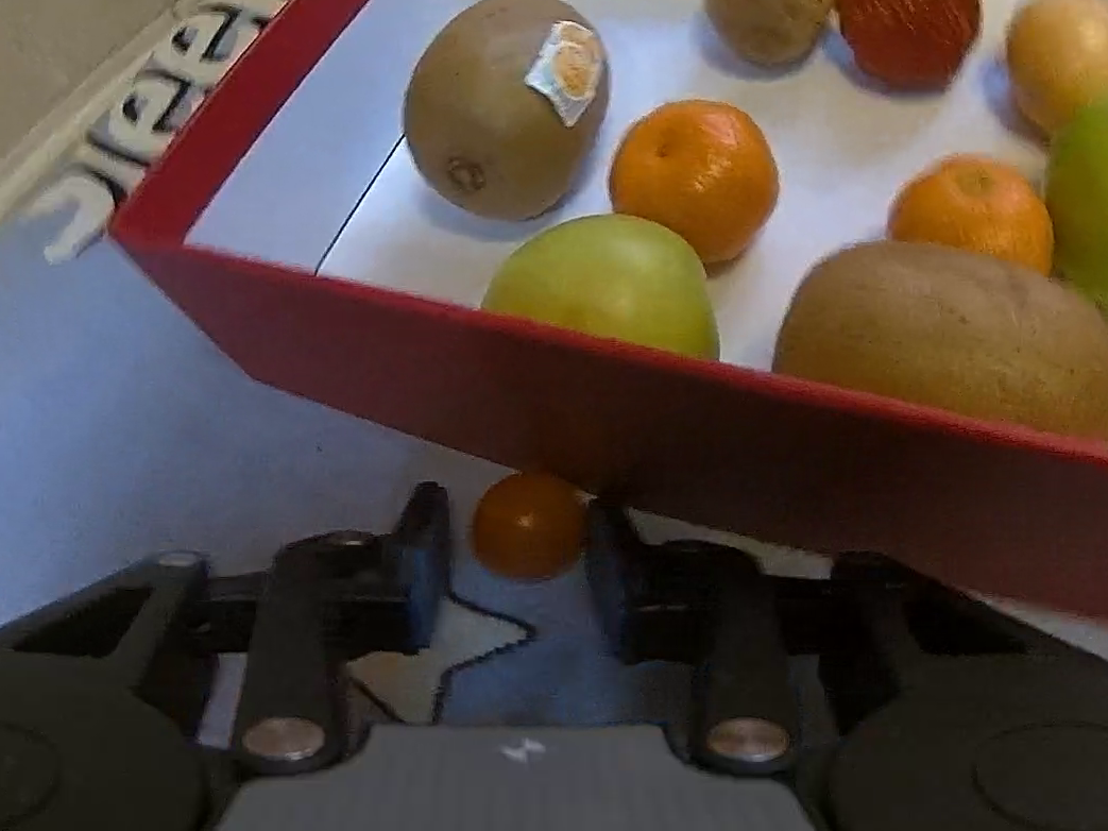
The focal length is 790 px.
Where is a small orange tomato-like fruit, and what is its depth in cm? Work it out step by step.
Location: (527, 525)
Edges: (528, 472), (528, 580)
Size in pixels = 580 − 472 = 108 px
Real size ≈ 2.1 cm
Distance from the camera = focal length × real size ÷ size in pixels = 790 × 2.1 ÷ 108 = 15.4 cm
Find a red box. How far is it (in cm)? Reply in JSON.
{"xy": [729, 425], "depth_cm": 10.8}
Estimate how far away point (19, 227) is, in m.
0.290
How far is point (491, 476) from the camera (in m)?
0.172
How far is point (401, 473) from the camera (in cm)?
17.9
